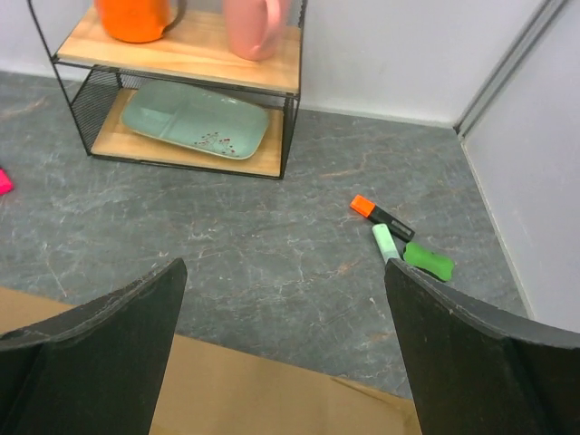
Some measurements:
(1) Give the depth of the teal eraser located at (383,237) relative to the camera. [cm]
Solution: 51.4 cm
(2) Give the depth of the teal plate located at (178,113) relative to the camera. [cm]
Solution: 57.1 cm
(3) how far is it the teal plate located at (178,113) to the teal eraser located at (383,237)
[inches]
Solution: 14.9 in
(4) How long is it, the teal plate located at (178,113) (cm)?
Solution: 21.9 cm
